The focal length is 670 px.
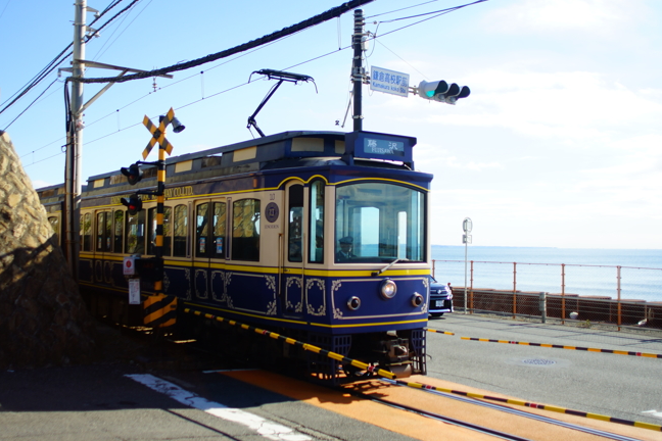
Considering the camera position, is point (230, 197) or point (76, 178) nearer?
point (230, 197)

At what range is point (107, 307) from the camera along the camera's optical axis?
16598 millimetres

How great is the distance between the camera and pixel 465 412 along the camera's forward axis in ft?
27.7

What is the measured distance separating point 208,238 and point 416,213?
3760 mm

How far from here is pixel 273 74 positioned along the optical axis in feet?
49.0

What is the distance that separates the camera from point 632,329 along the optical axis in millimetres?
18989

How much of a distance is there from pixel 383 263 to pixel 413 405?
2.04m

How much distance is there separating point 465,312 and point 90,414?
17142mm

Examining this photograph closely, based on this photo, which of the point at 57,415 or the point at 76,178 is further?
the point at 76,178

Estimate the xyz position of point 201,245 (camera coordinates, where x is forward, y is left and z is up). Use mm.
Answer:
(11879, 2322, -449)

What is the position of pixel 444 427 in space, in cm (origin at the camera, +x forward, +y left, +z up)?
(775, -129, -236)

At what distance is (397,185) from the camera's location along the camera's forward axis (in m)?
9.94

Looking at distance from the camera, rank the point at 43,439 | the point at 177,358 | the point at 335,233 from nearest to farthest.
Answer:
1. the point at 43,439
2. the point at 335,233
3. the point at 177,358

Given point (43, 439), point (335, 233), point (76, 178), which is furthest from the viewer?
point (76, 178)

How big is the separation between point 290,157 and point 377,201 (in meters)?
1.52

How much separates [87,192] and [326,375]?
11.0 meters

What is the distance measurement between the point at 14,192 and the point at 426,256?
25.3 ft

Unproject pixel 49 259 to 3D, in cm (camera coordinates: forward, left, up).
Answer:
(1173, 505, -71)

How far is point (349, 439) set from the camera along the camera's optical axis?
705 cm

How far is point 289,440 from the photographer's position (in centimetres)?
686

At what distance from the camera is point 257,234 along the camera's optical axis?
1037 centimetres

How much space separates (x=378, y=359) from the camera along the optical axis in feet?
31.6
